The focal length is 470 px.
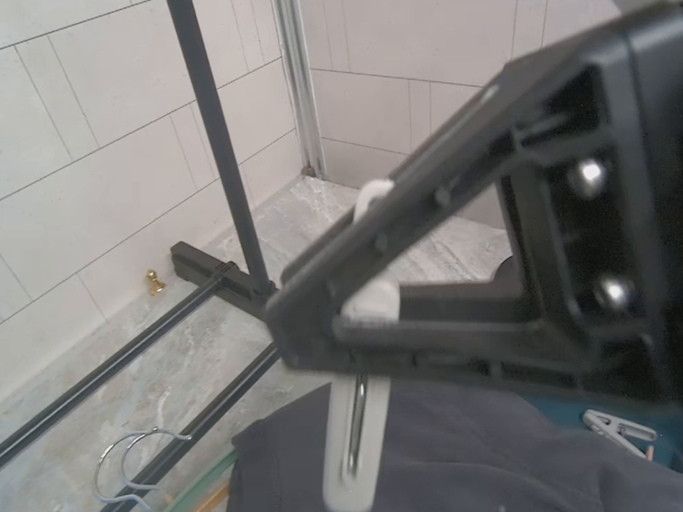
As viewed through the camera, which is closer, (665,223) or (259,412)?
(665,223)

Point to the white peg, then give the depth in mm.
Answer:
[350,462], 123 mm

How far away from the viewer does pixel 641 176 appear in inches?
2.90

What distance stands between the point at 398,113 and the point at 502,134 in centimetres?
70.7

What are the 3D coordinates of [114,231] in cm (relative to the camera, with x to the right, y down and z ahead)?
(-30.5, -3.0, 64.6)

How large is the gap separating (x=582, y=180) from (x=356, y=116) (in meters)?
0.76

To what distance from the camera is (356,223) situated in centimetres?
9.9

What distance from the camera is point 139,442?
496mm

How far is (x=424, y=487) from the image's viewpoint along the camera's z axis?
28.2cm

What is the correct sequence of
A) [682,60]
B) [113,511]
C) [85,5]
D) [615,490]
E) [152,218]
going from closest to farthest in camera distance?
[682,60]
[615,490]
[113,511]
[85,5]
[152,218]

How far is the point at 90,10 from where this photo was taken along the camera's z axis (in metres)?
0.55

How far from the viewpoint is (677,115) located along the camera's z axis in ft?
0.24

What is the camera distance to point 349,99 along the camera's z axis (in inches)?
31.52

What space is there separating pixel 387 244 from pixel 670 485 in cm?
29.9

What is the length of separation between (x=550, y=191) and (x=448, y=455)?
10.08 inches

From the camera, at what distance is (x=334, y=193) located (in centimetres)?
81.3

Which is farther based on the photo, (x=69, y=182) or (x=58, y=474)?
(x=69, y=182)

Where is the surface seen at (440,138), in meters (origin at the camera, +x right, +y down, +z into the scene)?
(0.021, -0.023, 0.097)
